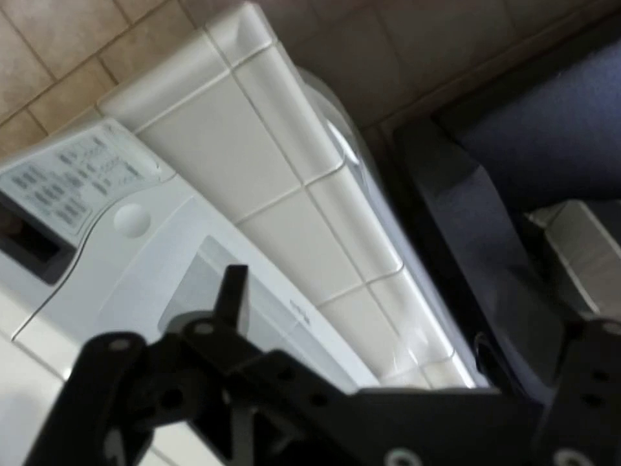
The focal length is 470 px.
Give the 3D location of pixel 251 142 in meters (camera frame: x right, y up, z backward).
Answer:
(-0.067, 0.104, -0.541)

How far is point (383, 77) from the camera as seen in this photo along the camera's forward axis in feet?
4.509

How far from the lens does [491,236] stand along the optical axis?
90.0 centimetres

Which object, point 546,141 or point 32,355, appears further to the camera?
point 546,141

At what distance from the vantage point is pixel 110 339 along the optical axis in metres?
0.105

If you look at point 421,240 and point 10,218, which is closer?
point 10,218

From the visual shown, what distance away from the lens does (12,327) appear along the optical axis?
10.78 inches

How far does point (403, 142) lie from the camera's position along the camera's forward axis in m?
1.236

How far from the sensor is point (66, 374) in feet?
0.939

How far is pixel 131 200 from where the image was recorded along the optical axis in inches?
16.81

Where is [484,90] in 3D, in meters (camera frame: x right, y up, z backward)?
(0.395, 0.325, -1.107)

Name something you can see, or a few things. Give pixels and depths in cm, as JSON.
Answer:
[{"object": "door", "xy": [143, 274], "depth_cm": 37.5}]

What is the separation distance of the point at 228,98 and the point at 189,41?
2.73 inches

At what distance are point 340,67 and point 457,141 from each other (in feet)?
1.603

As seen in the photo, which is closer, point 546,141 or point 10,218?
point 10,218

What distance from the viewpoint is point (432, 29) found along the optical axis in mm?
1324

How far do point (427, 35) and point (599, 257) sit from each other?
0.753m

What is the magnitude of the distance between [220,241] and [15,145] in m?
1.295
